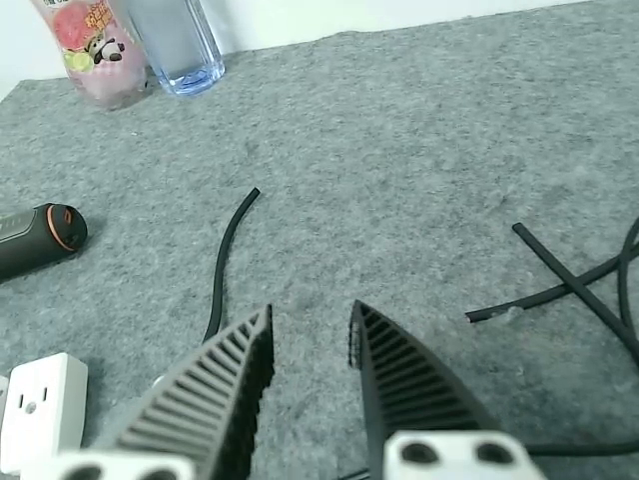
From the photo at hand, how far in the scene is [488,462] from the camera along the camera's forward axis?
0.074 m

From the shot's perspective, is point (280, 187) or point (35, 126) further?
point (35, 126)

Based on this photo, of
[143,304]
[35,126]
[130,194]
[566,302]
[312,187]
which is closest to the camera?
[566,302]

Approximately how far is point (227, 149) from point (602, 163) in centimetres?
24.6

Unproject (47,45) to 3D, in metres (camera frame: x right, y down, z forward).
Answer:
(-0.280, -0.202, 0.467)

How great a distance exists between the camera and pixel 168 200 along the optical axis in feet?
1.041

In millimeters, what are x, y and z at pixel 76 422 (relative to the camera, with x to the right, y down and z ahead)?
(-113, 85, 211)

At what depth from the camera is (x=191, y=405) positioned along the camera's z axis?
0.291 feet

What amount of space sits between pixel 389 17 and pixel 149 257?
0.296 metres

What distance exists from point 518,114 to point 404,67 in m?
0.107

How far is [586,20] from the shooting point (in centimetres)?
35.1

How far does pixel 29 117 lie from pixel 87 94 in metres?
0.093

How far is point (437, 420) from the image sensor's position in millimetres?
83

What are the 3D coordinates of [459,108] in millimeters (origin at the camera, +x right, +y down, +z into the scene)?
(98, -91, 313)

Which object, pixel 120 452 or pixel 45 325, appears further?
pixel 45 325

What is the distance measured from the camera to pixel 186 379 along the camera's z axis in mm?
96

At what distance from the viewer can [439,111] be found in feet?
1.036

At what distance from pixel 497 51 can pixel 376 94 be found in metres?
0.100

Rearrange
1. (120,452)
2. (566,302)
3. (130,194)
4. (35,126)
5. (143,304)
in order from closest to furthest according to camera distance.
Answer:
(120,452) → (566,302) → (143,304) → (130,194) → (35,126)

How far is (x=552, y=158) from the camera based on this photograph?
26.3cm

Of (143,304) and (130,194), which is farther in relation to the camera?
(130,194)

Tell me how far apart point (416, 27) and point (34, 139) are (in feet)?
1.198

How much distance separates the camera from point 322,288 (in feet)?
0.780
